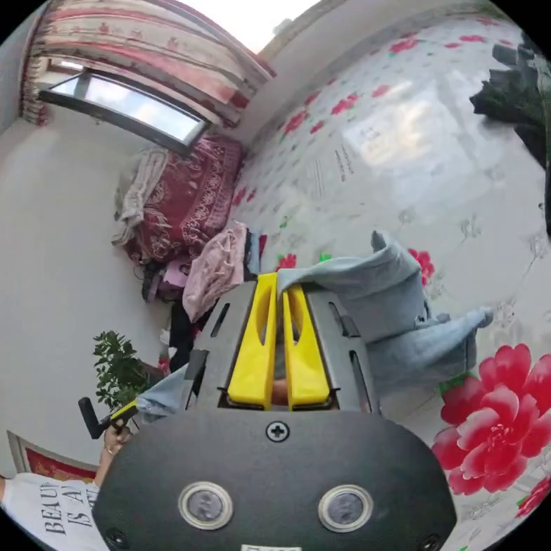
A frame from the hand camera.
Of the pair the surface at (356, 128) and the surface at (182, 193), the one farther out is the surface at (182, 193).
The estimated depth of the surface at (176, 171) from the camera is 124.2 cm.
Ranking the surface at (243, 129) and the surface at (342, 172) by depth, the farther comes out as the surface at (243, 129).
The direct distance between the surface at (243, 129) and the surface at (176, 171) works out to 70.8 cm.
